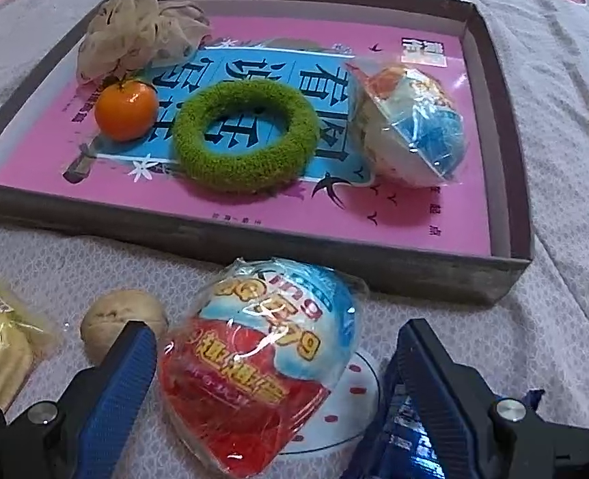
> Depth estimate for the dark shallow tray located at [257, 241], please. Measure in metres. Reply in plain English.
Roughly 0.162 m from the viewpoint.
> Depth estimate for the point at [192, 67], please. Measure in metres. Reply in plain English.
Roughly 0.263 m from the viewpoint.
> Depth estimate for the point at [221, 5], please. Measure in metres. Reply in plain English.
Roughly 0.297 m from the viewpoint.
> Depth estimate for the point at [182, 226], please. Measure in metres. Reply in plain English.
Roughly 0.166 m from the viewpoint.
> Depth estimate for the point at [586, 256], please. Measure in metres. Reply in plain English.
Roughly 0.173 m from the viewpoint.
> Depth estimate for the point at [462, 85], please. Measure in metres. Reply in plain English.
Roughly 0.242 m from the viewpoint.
> Estimate how far from the lens the point at [436, 439] is. Measure in metres. Reply in plain English.
Its depth is about 0.085 m.
